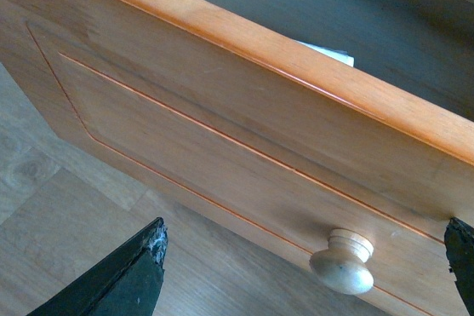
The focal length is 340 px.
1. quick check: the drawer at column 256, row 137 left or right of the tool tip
Left
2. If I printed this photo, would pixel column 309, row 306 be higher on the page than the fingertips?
No
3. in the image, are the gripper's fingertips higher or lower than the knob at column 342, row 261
Higher
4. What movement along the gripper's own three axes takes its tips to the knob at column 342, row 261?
Right 1.6 cm; down 2.1 cm; forward 0.5 cm
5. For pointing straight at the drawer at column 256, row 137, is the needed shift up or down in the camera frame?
Up
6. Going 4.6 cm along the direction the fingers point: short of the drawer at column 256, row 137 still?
No
